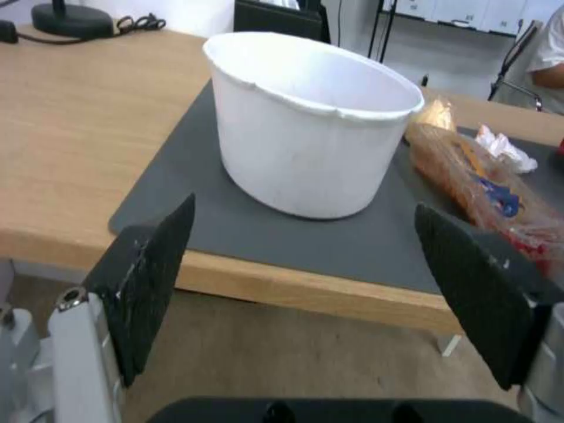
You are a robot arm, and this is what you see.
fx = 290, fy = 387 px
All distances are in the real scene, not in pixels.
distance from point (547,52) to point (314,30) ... 179.0 centimetres
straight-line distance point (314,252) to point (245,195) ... 9.0 centimetres
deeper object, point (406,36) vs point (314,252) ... point (406,36)
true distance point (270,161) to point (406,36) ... 301.8 centimetres
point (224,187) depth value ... 30.4 centimetres
